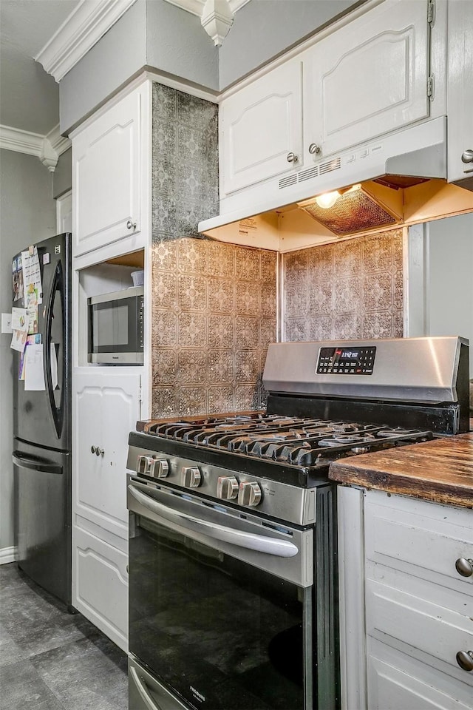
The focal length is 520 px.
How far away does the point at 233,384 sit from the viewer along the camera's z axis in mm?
2045

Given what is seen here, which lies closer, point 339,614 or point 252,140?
point 339,614

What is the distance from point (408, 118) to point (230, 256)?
0.88 meters

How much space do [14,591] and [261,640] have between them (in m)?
1.94

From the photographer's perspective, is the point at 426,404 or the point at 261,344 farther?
the point at 261,344

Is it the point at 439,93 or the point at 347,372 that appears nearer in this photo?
the point at 439,93

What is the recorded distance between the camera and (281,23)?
66.2 inches

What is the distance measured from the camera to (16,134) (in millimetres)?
3061

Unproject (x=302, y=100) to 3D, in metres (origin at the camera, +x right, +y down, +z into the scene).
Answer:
(0.21, -0.81, 1.65)

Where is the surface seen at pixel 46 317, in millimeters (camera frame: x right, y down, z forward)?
(-886, -174, 2408)

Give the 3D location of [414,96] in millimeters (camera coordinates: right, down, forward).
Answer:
(462, -671, 1338)

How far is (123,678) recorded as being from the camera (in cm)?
185

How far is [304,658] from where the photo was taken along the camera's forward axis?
3.52 ft

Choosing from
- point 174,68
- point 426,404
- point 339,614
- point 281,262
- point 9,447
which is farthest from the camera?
point 9,447

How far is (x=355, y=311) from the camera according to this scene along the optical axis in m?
1.90

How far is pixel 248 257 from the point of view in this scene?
6.97 feet

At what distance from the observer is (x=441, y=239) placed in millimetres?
1618

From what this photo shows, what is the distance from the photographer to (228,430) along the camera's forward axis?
1.49m

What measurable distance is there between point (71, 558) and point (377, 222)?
1.91 metres

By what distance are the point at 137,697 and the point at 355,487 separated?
112 cm

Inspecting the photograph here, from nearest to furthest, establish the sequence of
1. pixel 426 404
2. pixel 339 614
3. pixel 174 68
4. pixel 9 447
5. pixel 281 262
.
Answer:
pixel 339 614
pixel 426 404
pixel 174 68
pixel 281 262
pixel 9 447

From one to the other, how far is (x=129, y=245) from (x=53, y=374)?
0.81 m

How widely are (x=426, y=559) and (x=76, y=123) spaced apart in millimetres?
2147
